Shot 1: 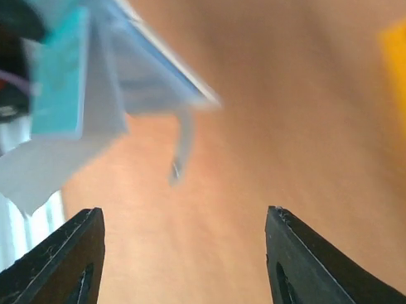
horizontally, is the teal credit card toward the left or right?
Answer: left
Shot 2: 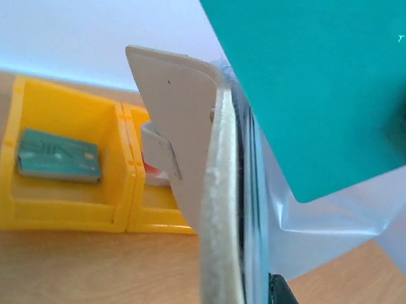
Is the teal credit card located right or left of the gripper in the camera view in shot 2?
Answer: left
